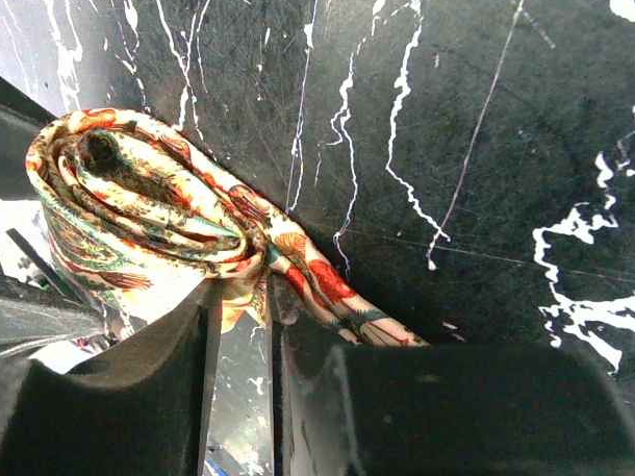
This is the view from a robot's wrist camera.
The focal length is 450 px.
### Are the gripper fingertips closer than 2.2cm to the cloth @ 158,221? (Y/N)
N

